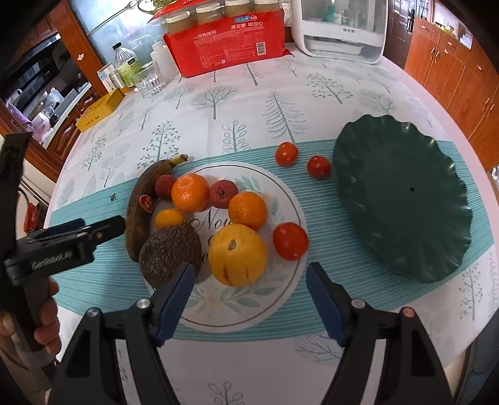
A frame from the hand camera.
[request] For the dark avocado near (170, 254) and the white plate near (280, 199), whose distance to the camera is larger?
[reply] The white plate.
[request] For the large yellow-orange fruit near (237, 255) and the empty dark green leaf-shaped dish near (402, 196), whose distance to the camera is larger?
[reply] The empty dark green leaf-shaped dish.
[request] For the brown banana near (140, 205) and the tomato near (290, 240), whose distance to the camera is larger?
[reply] The brown banana.
[request] For a 2cm opening, is the tomato near (290, 240) narrow enough?
[reply] Nope.
[request] gripper aperture needed for the large yellow-orange fruit near (237, 255)?
[reply] Roughly 4.9cm.
